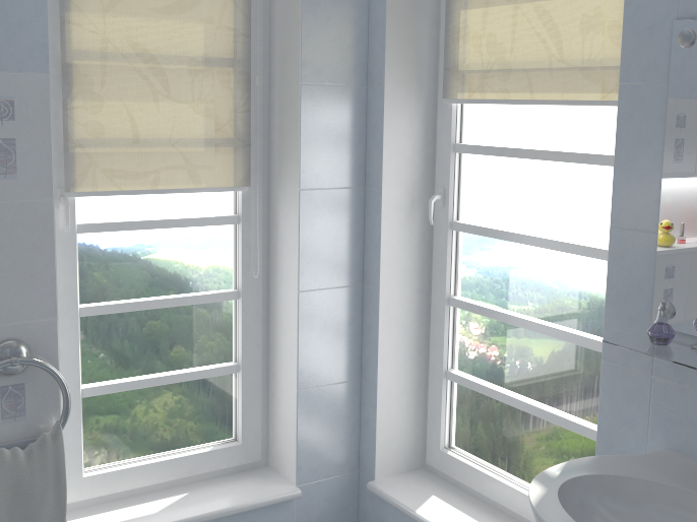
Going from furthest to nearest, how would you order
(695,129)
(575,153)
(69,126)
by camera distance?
(69,126), (575,153), (695,129)

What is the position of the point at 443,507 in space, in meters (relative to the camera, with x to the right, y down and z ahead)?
(0.31, 0.79, 2.90)

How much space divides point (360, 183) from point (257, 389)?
2.61 feet

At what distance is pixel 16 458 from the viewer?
2467 mm

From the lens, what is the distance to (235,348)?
3075 millimetres

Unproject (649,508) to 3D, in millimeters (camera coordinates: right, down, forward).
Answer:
(634, 521, 1882)

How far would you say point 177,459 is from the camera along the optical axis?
118 inches

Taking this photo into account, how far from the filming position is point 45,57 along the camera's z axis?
2.41 metres

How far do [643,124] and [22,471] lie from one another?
6.03 ft

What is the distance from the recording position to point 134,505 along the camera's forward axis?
2895mm

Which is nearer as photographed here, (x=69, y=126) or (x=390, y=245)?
(x=69, y=126)

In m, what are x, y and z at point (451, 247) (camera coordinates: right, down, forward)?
(0.34, -0.05, 2.98)

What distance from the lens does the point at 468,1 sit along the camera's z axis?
276 cm

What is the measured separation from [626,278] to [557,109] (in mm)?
641

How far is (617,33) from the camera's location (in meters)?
2.29

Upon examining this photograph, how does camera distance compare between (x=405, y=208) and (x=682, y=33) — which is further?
(x=405, y=208)

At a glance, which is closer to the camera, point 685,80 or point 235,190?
point 685,80

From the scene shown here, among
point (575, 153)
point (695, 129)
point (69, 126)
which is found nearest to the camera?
point (695, 129)

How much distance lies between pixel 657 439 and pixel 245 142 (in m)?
1.58

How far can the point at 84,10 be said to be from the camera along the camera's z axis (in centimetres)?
261

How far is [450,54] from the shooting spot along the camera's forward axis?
2856 millimetres

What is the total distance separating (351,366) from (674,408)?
1.30 meters

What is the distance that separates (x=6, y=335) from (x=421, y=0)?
1.62 metres
